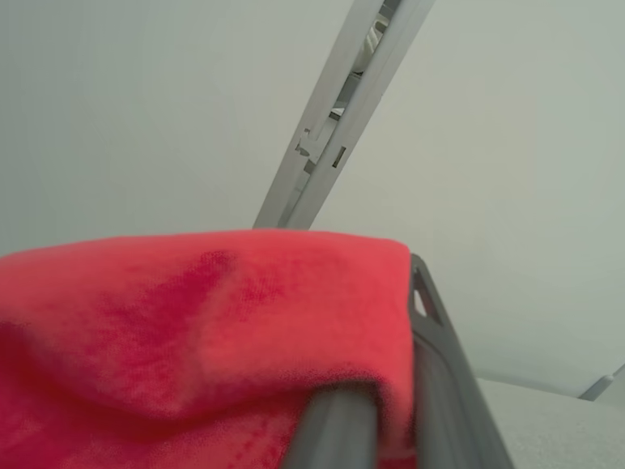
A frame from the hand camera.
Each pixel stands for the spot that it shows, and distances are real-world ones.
The point at (x=95, y=49) is how far from the point at (x=411, y=228)?

49.5 cm

The point at (x=522, y=36) is how far from the point at (x=619, y=151)?

28.8 cm

The point at (x=616, y=90) is how far from the point at (x=367, y=114)?

39.4 cm

The point at (x=367, y=114) — depth?

55.8 cm

Need to know the nearer one: the point at (x=619, y=151) or the point at (x=95, y=49).

The point at (x=95, y=49)

Is it the point at (x=366, y=221) or the point at (x=522, y=36) that's farther from the camera?

The point at (x=366, y=221)

Tell me the distance between the camera and the point at (x=411, y=228).

66.5 cm

